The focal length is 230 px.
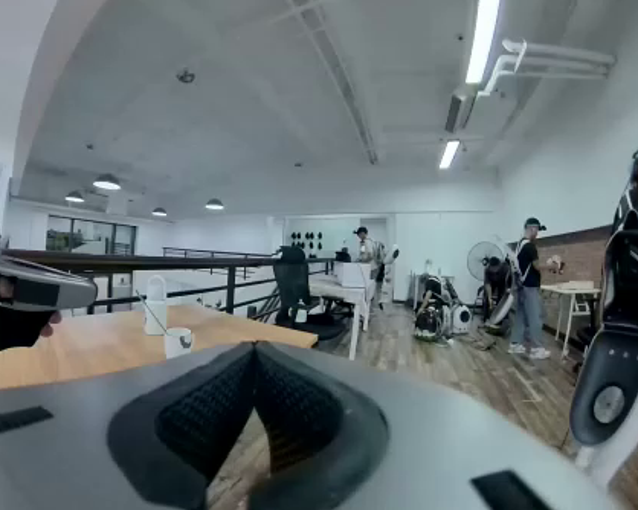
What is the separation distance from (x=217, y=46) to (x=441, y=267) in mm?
5156

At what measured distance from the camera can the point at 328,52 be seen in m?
2.049

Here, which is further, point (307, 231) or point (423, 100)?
point (307, 231)

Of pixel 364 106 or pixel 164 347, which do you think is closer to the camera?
pixel 164 347

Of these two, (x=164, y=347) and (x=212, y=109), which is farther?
(x=212, y=109)

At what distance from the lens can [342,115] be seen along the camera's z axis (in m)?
3.429

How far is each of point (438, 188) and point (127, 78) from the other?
581.6 cm

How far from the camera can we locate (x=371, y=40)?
194.4cm

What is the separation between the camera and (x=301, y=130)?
3847mm

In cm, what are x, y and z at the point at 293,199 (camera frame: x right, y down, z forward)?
(-58.6, -135.3, 548.4)

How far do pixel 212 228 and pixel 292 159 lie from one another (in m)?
2.652

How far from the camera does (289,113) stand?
3.307 metres

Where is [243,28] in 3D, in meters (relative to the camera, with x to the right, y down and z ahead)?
(-0.643, -2.348, 1.642)

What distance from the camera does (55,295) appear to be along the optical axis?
0.110 metres

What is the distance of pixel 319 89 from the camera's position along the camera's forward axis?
9.143 feet

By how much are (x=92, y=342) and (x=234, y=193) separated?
556.8cm

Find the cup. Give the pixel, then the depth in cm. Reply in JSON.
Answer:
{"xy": [180, 341], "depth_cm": 50.4}

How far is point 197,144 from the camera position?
12.618 feet
